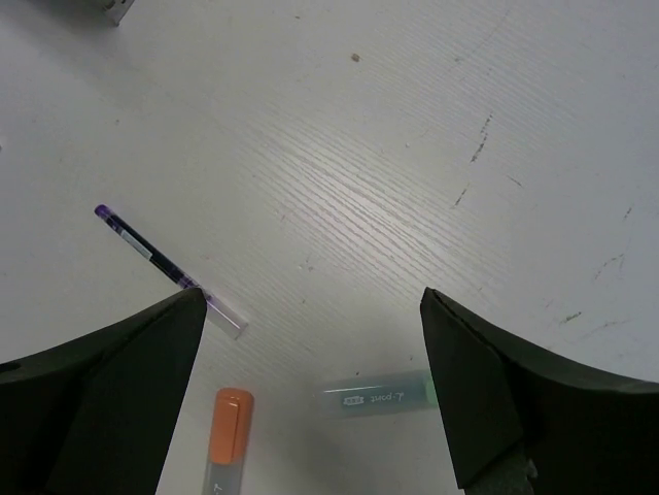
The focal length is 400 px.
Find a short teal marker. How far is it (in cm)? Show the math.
Pixel: (375, 396)
Endpoints: (374, 376), (378, 415)
Size in the image = sqrt((378 - 374)^2 + (415 - 376)^2) = 39 px
Actual size: about 2.6 cm
Depth = focal length * actual size / size in the image = 400 * 2.6 / 39 = 26.7 cm
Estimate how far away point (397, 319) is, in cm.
27.3
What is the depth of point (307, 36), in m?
0.299
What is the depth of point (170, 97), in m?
0.305
